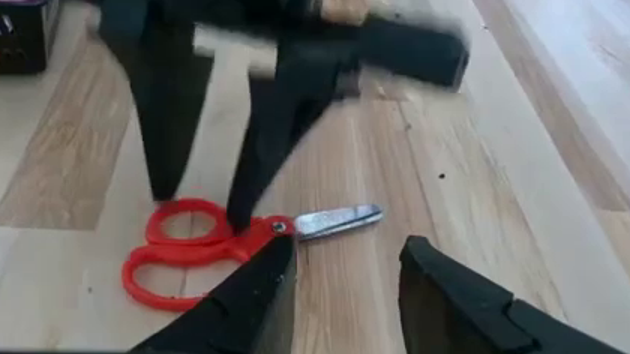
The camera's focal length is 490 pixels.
How far is it from pixel (147, 272) over to pixel (164, 257)? Use m. Answer: 0.009 m
How far is it from pixel (68, 11) over to pixel (173, 210)? Use m. Answer: 0.197 m
How far is it from pixel (380, 119) over to pixel (525, 288)? Use m. Answer: 0.129 m
